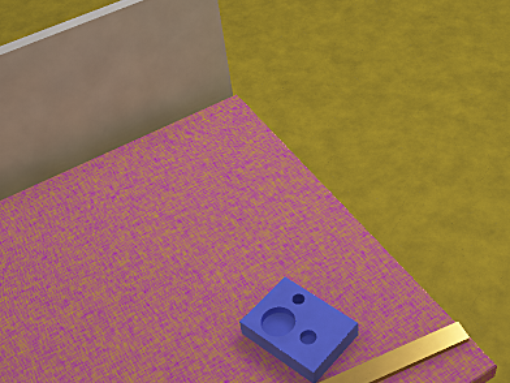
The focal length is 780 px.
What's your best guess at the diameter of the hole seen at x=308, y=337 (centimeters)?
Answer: approximately 2.2 cm
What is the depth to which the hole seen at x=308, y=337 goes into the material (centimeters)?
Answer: approximately 1.1 cm
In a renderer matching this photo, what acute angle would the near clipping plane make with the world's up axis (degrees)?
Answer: approximately 46°
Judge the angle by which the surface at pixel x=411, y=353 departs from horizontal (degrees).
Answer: approximately 1°
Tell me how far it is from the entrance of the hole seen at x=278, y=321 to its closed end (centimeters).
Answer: approximately 1.3 cm
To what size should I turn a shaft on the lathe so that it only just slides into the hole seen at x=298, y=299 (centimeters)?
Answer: approximately 1.7 cm
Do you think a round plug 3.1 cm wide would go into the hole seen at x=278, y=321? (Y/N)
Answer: Y
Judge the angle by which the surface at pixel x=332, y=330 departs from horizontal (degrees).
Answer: approximately 0°
